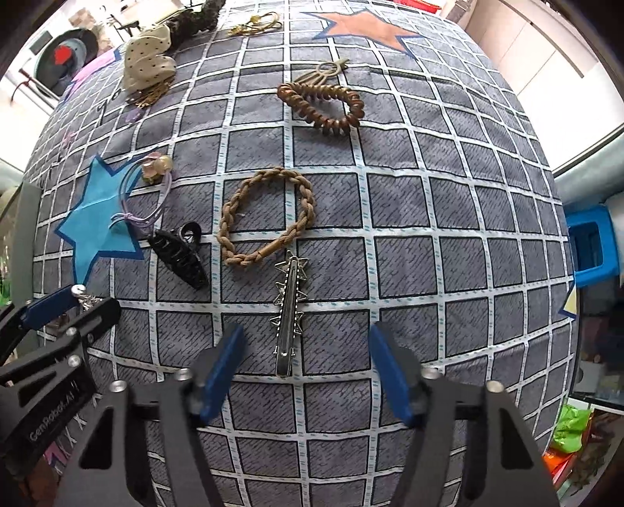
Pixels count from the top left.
Between the spot at (235, 142) and the spot at (376, 396), the one that comes first in depth is the spot at (376, 396).
Looking at the spot at (223, 353) and the spot at (355, 448), what sits nearer the lens is the spot at (223, 353).
The distance between the camera and the spot at (190, 142) comes out to fourteen centimetres.
The distance of the spot at (223, 353) from the spot at (235, 142) is about thirteen centimetres.
The z-distance from the camera to the spot at (367, 343) is twelve centimetres.
Relative to the camera, the spot at (116, 331) sits at a depth of twelve centimetres.
